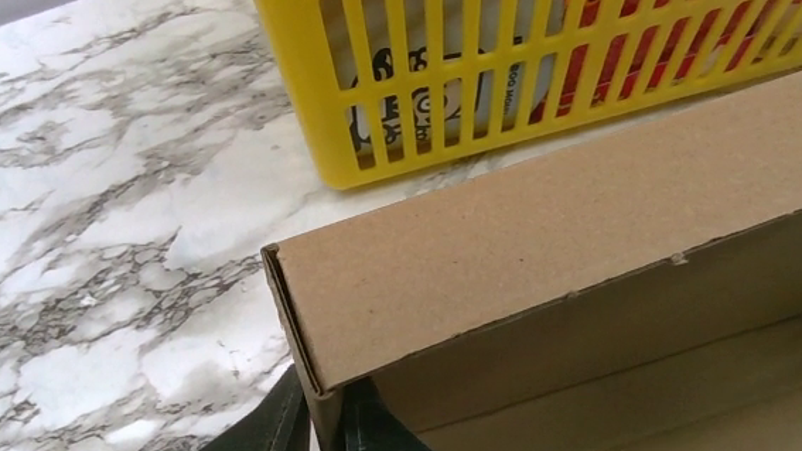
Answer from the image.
1. Which way, right or left, should the robot turn its wrist to bring the box at [567, 259] to the middle of the picture?
right
2. If this photo were printed on thin paper and viewed from the front, which side would the yellow plastic basket at [583, 44] be on, right or left?
right
3. To move the box at [567, 259] to the centre of the picture, should it be slid right or left?
left
4. On which side should I place a label so it stays clear of the yellow plastic basket at [583, 44], left or right?
left
